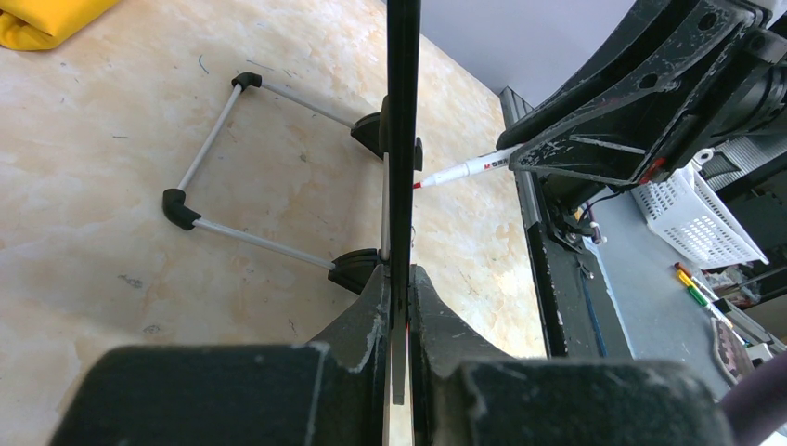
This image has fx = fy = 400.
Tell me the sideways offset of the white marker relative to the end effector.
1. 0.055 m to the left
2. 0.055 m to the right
2

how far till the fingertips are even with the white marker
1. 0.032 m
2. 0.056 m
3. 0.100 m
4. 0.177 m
3

